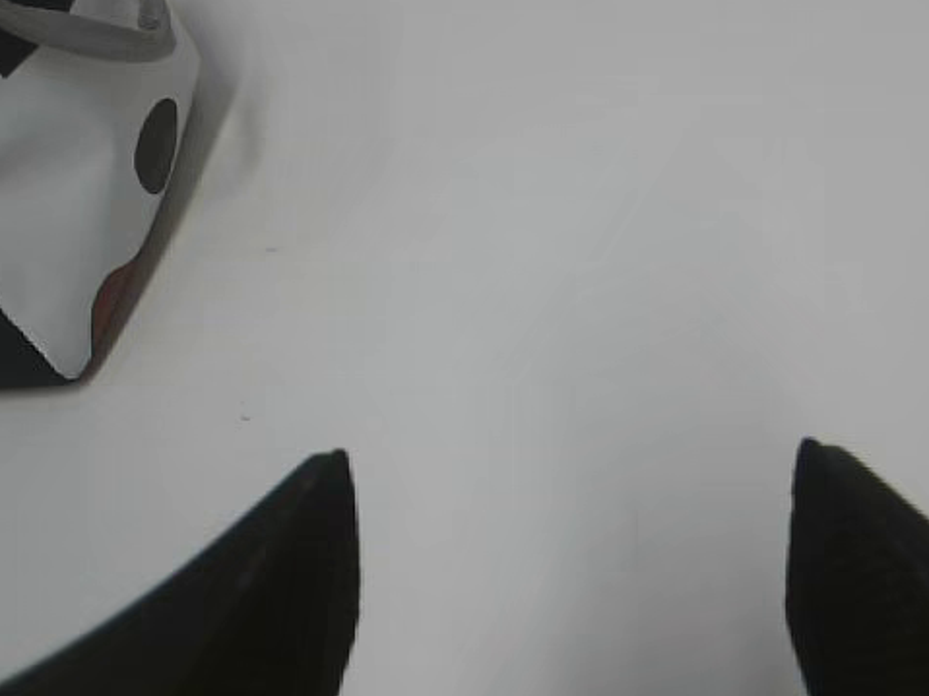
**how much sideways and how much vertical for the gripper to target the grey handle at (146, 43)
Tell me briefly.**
I'd say 0.190 m left and 0.006 m up.

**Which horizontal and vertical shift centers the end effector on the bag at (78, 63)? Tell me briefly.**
Needs 0.207 m left and 0.002 m up to point at the bag at (78, 63).

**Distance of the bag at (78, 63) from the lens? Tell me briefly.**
0.416 m, roughly.

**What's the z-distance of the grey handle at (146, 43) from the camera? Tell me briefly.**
I'd say 0.446 m.

